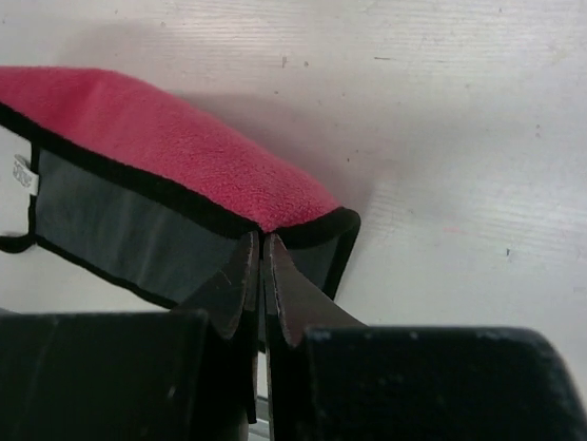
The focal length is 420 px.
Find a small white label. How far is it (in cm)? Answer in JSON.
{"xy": [28, 179], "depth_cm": 38.5}
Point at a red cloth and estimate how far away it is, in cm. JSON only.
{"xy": [111, 113], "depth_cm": 20.8}
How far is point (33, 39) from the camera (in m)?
0.346
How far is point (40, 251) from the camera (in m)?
0.402
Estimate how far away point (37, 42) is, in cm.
34.6
